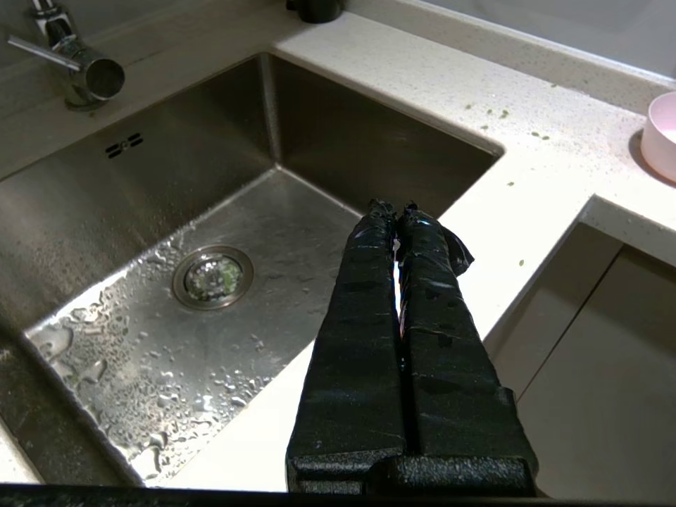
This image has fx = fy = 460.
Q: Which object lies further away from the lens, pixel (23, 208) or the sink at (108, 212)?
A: The sink at (108, 212) is more distant.
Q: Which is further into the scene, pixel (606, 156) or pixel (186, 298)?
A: The more distant is pixel (186, 298).
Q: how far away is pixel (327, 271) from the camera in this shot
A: 66.4 cm from the camera.
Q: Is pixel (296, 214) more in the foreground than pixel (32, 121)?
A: No.
